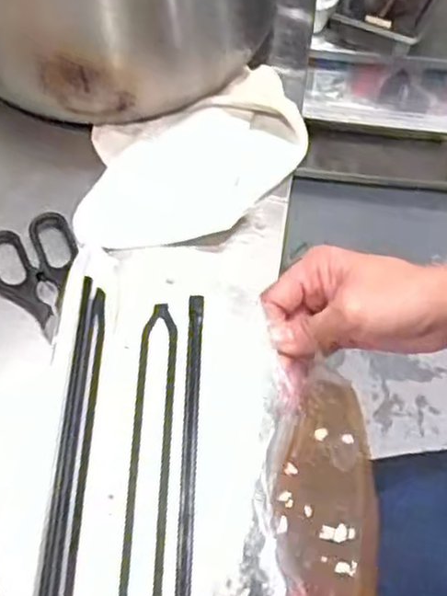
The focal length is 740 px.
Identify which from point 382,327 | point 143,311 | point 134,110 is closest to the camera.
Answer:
point 382,327

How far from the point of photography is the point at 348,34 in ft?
4.078

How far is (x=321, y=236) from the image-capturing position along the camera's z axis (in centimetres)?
164.1

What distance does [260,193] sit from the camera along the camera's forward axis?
648mm

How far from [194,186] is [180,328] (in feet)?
0.523

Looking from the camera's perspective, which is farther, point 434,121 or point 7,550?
point 434,121

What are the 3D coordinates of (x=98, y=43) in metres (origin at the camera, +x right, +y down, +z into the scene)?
(-0.100, -0.207, 0.595)

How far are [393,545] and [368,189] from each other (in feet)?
3.713

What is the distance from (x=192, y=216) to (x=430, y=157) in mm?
1074

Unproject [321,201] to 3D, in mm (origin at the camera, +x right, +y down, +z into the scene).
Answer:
(214, -211, 1577)

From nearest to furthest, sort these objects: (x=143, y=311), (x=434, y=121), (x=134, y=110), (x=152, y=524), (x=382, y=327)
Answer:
(x=382, y=327)
(x=152, y=524)
(x=143, y=311)
(x=134, y=110)
(x=434, y=121)

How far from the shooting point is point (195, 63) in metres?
0.662

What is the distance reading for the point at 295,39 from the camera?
119.0cm

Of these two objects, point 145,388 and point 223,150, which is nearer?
point 145,388

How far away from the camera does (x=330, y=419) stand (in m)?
0.438

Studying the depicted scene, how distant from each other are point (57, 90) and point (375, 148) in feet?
3.518

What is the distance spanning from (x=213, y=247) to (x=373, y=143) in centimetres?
105.7

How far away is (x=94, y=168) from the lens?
0.656m

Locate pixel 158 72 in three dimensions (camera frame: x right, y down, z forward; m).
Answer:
(-0.056, -0.198, 0.639)

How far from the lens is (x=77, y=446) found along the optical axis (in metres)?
0.477

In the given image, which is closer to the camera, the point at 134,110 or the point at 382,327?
the point at 382,327

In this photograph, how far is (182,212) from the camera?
62.7 cm

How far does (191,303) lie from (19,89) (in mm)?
255
